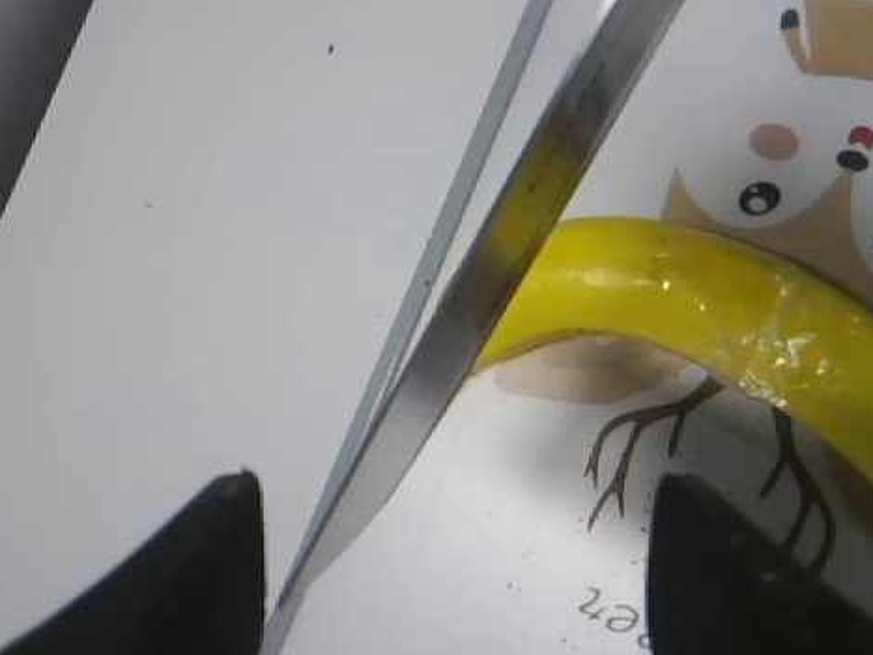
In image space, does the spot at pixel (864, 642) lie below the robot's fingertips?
yes
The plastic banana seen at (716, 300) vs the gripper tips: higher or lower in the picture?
higher
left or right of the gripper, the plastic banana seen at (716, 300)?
right
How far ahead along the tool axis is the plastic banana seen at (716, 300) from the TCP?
120 mm
